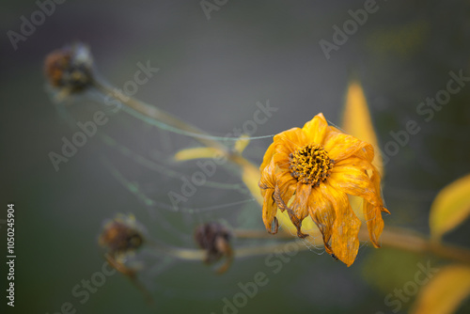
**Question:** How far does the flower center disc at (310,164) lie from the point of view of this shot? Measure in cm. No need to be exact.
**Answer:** I'd estimate 15 centimeters.

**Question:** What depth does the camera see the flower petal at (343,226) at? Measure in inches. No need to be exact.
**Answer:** Depth: 6 inches.

